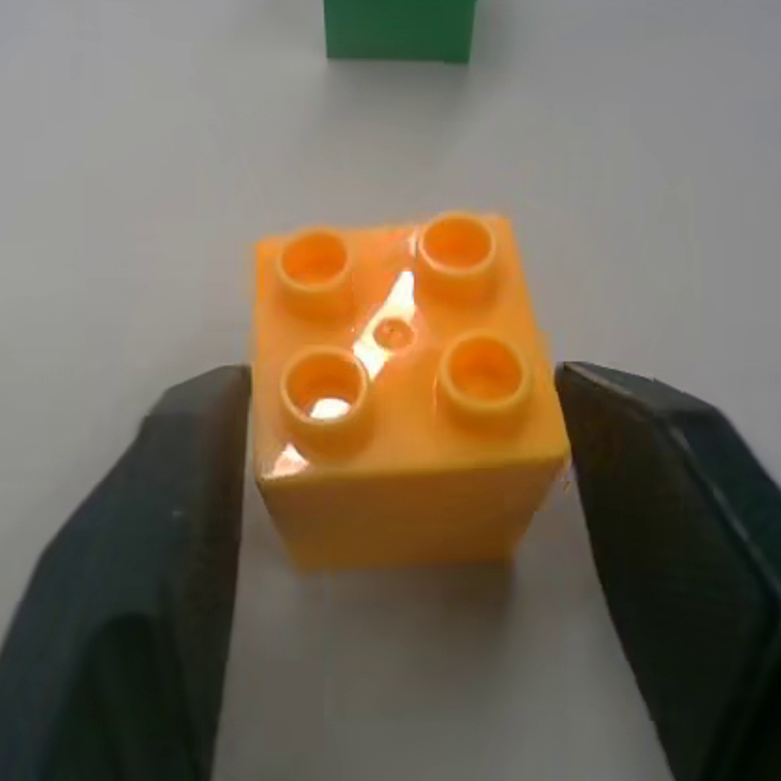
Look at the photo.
Input: Judging by the image, how wide do you think the orange cube is? A rough figure will do. Reply in plain English.
Output: To grasp the orange cube, the gripper must open about 0.03 m.
Input: Range to the orange cube? A rough figure will do. Reply in plain English.
Output: The orange cube is at a depth of 0.08 m.
